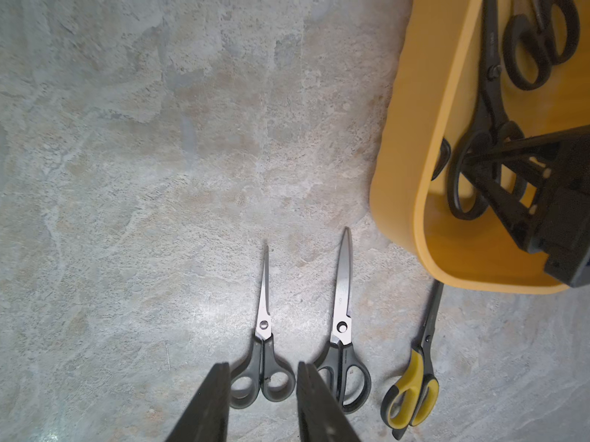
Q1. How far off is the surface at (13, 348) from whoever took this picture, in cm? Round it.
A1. around 15 centimetres

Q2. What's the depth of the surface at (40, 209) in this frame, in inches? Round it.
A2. around 5 inches

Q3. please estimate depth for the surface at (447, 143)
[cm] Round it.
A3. around 20 centimetres

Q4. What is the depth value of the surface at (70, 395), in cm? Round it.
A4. around 17 centimetres

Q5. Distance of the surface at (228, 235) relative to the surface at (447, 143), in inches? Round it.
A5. around 7 inches

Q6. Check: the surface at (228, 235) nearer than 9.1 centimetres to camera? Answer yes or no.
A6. no

